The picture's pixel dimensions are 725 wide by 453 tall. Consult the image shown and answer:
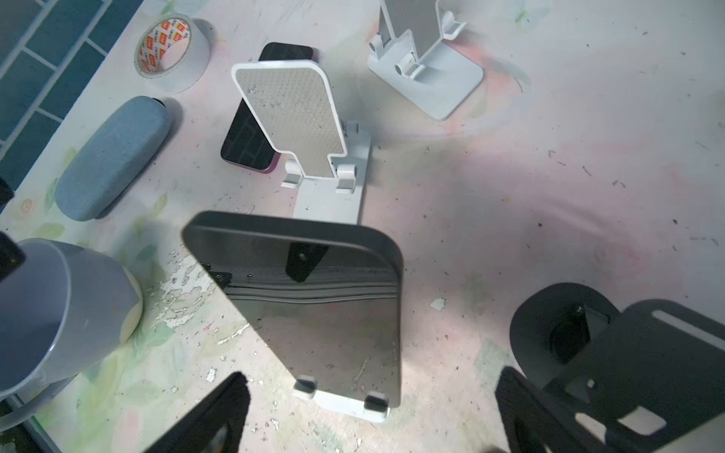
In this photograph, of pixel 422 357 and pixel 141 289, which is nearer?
pixel 422 357

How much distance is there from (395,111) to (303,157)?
0.116 m

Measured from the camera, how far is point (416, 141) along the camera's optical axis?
25.7cm

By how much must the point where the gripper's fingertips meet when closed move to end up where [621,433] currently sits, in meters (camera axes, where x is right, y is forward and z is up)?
(0.136, 0.041, -0.048)

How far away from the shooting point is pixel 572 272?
20.7cm

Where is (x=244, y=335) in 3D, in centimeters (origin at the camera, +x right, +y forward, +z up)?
(-12.0, 24.8, -9.0)

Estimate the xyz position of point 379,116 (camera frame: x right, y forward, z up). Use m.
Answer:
(0.012, 0.271, 0.119)

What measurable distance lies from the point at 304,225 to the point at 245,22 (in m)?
0.405

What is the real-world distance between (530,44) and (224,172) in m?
0.349

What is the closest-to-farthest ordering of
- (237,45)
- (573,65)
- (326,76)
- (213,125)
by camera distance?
(326,76), (573,65), (213,125), (237,45)

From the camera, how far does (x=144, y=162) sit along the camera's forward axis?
302 mm

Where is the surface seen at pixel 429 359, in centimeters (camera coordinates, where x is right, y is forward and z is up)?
(5.1, 21.2, -9.5)

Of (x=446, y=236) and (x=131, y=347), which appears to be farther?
(x=131, y=347)

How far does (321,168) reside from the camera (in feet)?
0.731

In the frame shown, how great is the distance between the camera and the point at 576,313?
191 mm

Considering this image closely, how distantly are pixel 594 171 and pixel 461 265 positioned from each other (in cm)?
13.6

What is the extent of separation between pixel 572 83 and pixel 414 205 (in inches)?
7.16

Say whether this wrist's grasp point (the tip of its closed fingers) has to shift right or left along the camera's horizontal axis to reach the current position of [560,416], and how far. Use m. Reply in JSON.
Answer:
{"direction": "right", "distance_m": 0.049}

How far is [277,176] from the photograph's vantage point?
0.919ft

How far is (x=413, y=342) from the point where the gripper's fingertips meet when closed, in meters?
0.133

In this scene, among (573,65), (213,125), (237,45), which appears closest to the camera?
(573,65)

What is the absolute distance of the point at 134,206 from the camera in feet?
1.014

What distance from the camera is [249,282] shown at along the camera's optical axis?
8.9cm

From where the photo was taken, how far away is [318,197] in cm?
25.6

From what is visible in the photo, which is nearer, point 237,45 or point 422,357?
point 422,357

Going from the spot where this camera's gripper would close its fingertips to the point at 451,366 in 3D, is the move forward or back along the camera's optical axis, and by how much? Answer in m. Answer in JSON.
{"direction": "forward", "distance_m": 0.114}
